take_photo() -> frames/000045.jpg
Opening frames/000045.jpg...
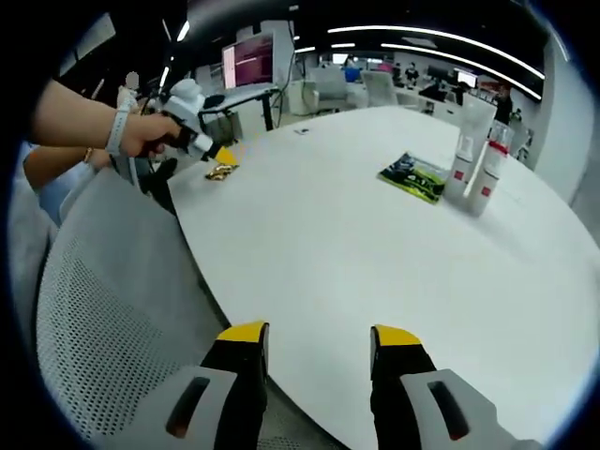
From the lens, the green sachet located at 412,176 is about three hundred twenty millimetres away.
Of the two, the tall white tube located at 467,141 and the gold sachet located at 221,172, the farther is the gold sachet.
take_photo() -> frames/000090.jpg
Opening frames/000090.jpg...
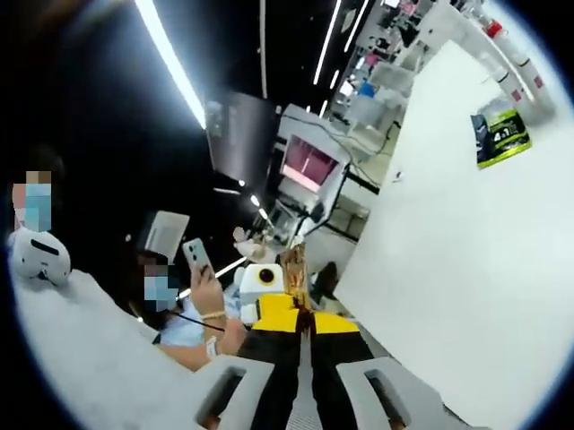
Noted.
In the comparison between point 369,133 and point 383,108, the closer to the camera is point 383,108.
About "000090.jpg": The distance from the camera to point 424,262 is two hundred forty-nine millimetres.
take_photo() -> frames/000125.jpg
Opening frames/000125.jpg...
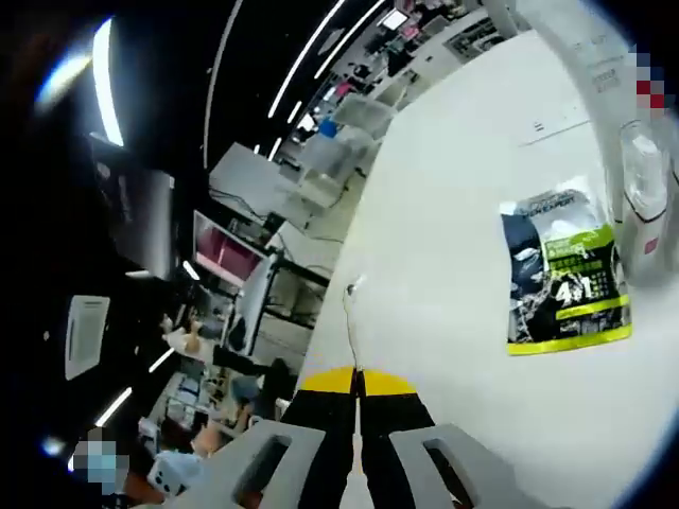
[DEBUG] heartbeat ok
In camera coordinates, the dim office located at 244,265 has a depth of five hundred ninety-four millimetres.
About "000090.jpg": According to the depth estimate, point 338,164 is six hundred ninety millimetres from the camera.
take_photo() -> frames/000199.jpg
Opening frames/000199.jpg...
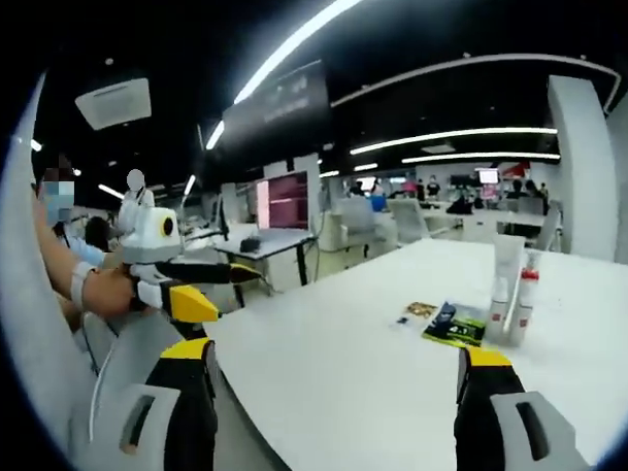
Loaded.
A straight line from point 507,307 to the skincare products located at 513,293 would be twenty-six millimetres long.
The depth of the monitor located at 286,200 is eight hundred thirty-nine millimetres.
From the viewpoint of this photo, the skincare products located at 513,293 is two hundred thirty-five millimetres away.
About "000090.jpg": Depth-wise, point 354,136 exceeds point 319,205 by two thousand four hundred eighty-six millimetres.
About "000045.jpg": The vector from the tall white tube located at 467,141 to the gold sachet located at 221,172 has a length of four hundred sixty-four millimetres.
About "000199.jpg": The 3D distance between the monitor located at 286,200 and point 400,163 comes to five thousand two hundred twenty-nine millimetres.
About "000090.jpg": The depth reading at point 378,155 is three thousand two hundred fifty-seven millimetres.
